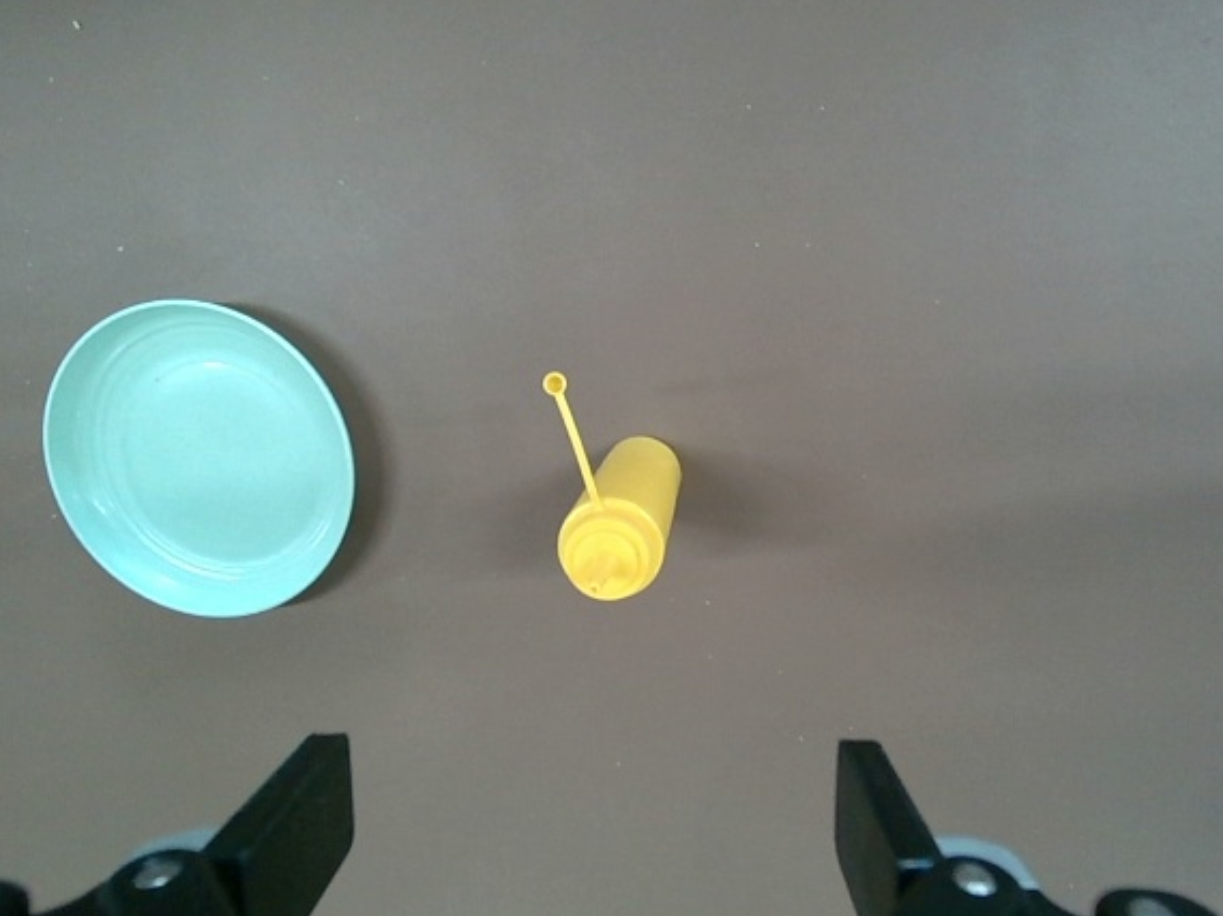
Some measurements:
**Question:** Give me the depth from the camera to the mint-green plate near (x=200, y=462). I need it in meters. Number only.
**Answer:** 0.526

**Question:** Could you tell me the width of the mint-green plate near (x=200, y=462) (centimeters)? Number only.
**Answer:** 19.8

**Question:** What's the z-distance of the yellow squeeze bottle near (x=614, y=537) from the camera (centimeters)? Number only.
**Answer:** 36.0

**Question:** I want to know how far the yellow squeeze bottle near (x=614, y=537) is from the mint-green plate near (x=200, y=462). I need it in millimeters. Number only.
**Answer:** 321

